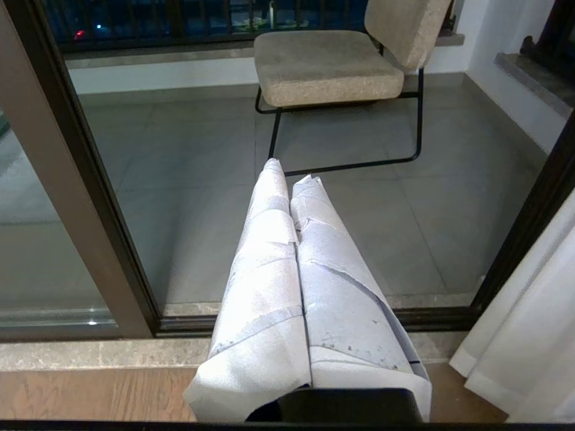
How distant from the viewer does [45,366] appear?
3.281ft

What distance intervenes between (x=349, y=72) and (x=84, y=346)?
4.260ft

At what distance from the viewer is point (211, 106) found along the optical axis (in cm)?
211.7

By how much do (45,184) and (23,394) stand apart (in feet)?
2.06

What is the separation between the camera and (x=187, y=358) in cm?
104.1

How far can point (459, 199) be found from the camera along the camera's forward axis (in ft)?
5.18

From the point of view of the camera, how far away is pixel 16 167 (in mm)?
1658

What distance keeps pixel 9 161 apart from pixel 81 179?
4.399 feet

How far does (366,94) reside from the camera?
1514 millimetres

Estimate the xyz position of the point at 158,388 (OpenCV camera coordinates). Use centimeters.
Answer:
(-33.6, 45.0, 98.0)

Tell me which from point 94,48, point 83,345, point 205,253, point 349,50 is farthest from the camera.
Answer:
point 94,48

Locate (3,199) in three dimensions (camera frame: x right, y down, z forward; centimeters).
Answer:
(-117.3, -6.6, 151.2)

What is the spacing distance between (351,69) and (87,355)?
1345mm

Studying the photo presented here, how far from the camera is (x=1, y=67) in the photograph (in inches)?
21.81

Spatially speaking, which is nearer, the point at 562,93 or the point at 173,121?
the point at 562,93

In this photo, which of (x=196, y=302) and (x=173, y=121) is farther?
(x=173, y=121)

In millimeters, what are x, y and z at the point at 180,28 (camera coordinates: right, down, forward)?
(-592, -1034, 2115)

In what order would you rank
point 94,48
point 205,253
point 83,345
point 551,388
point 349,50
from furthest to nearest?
point 94,48
point 349,50
point 205,253
point 83,345
point 551,388

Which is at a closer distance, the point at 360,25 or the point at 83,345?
the point at 83,345

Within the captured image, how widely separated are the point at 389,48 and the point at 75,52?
5.378 feet

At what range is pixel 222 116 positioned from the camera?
204.1 cm

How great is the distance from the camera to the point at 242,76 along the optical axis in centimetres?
222.7

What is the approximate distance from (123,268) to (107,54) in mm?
1647
